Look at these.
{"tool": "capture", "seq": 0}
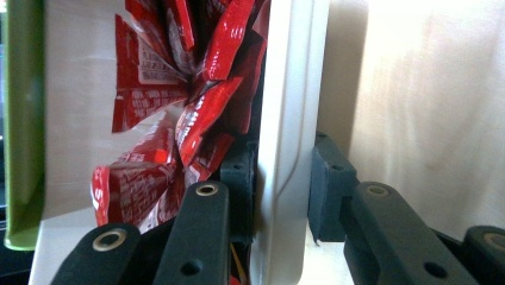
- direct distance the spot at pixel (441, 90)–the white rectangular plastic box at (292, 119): 5.7 centimetres
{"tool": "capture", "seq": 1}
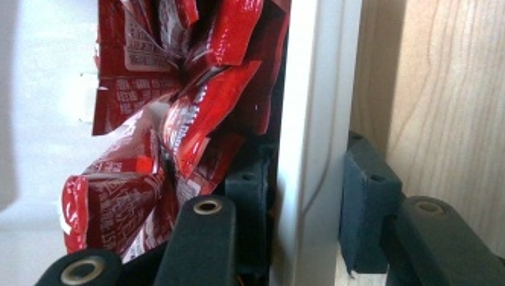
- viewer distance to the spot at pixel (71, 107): 17.6 centimetres
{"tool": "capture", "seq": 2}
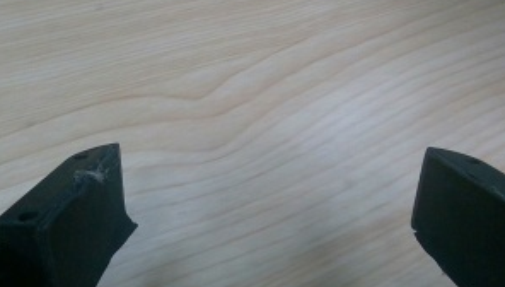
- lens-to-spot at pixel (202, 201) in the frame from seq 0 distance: 6.9 centimetres
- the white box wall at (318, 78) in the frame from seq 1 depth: 7.8 centimetres
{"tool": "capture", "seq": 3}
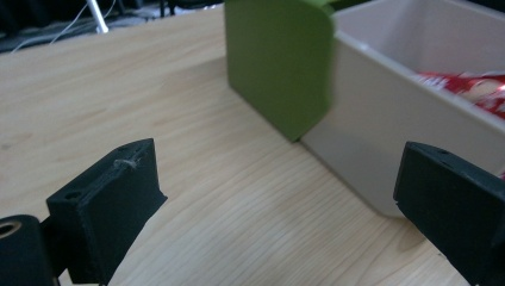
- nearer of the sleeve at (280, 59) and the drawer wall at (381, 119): The drawer wall
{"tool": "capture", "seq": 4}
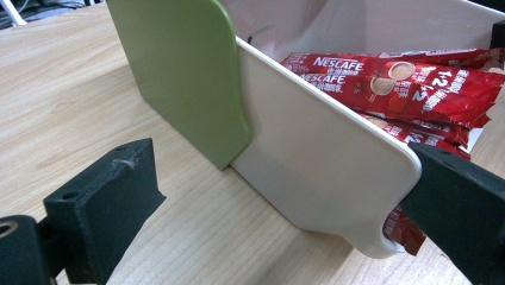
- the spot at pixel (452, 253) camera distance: 6.5 centimetres
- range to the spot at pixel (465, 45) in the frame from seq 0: 8.5 centimetres
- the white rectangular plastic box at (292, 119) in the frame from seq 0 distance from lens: 8.0 centimetres
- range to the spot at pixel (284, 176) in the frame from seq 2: 13.8 centimetres
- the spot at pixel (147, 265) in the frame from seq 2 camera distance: 11.8 centimetres
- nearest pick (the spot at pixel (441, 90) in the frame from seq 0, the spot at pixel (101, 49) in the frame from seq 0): The spot at pixel (441, 90) in the frame from seq 0
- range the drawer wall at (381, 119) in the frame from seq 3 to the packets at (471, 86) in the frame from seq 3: 9.4 centimetres
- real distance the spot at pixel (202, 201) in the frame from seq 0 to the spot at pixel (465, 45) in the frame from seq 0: 9.8 centimetres
